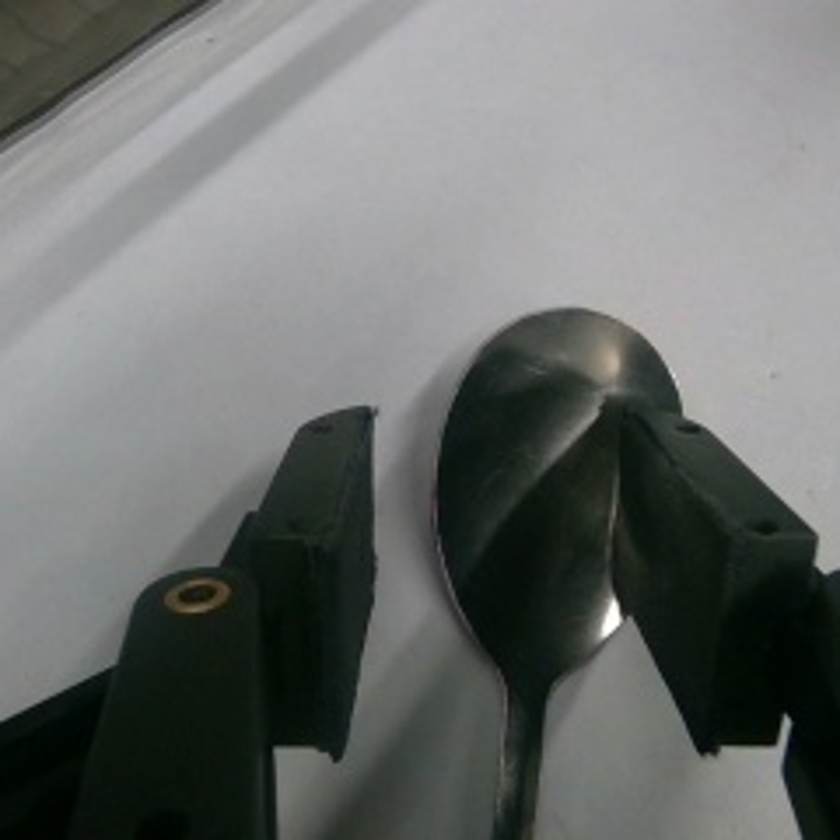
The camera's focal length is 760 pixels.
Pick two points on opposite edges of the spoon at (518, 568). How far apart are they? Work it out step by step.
Real span ≈ 2.2 cm
Opposite edges: (438, 547), (610, 593)
Span in pixels = sqrt((610 - 438)^2 + (593 - 547)^2) = 178 px
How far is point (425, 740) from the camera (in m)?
0.101
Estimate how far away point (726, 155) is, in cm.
15.3
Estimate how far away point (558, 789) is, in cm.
10.0
